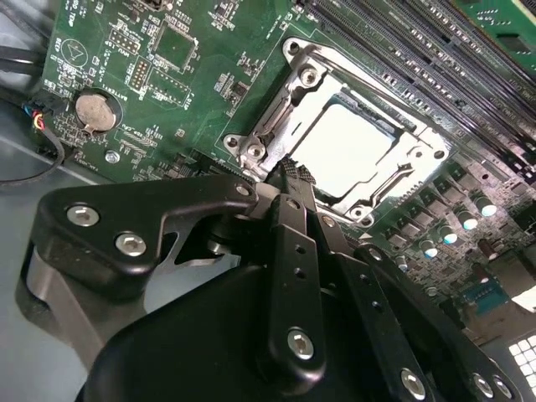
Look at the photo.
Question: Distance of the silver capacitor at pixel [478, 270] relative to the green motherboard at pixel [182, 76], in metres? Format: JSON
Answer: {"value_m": 0.215}

